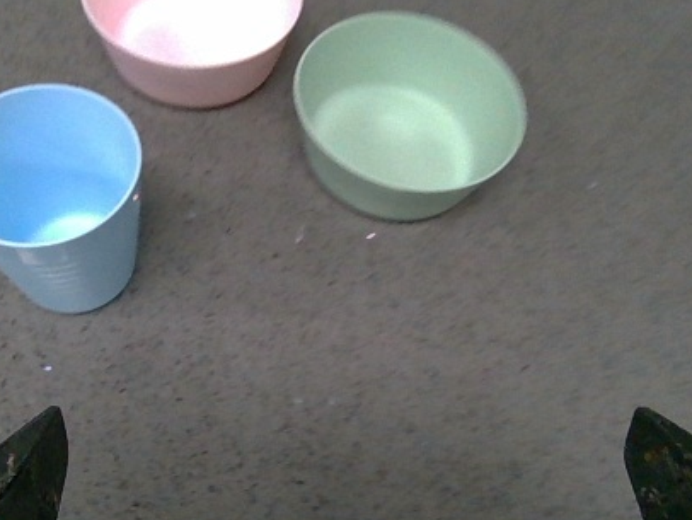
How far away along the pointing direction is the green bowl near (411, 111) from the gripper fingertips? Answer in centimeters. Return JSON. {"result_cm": 31.6}
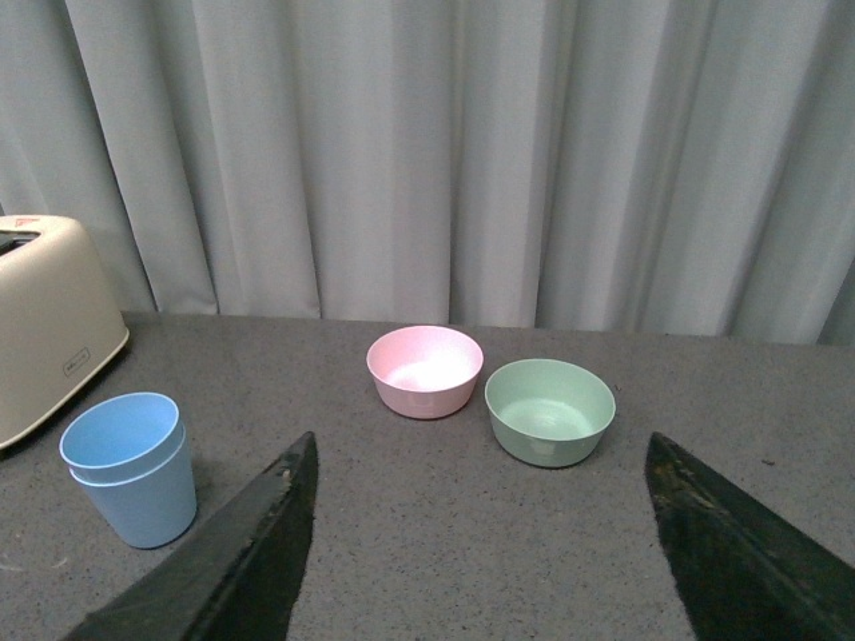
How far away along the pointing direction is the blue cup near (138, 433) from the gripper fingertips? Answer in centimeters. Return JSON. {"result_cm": 24.0}
